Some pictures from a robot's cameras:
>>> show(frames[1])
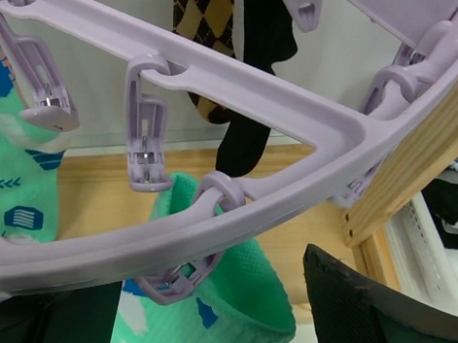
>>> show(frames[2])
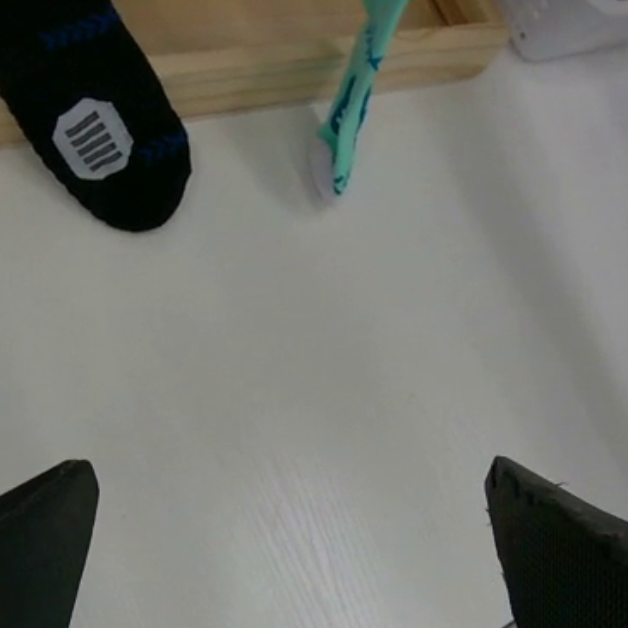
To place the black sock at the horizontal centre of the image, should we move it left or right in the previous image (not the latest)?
Left
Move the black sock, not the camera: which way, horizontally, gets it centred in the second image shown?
Right
